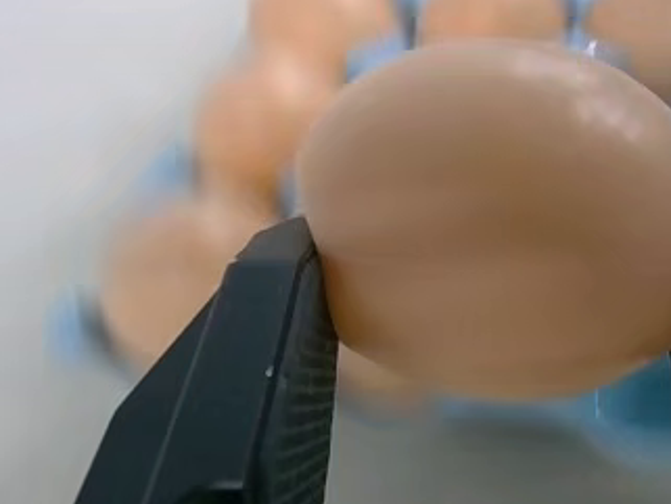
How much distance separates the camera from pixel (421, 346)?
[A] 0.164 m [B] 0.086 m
B
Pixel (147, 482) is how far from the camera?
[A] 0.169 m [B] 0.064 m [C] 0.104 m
B
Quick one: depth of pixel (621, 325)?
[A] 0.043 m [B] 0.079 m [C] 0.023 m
B
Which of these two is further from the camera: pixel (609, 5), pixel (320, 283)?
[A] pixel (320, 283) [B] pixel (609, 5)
B
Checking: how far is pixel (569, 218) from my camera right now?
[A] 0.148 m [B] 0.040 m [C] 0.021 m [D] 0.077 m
D
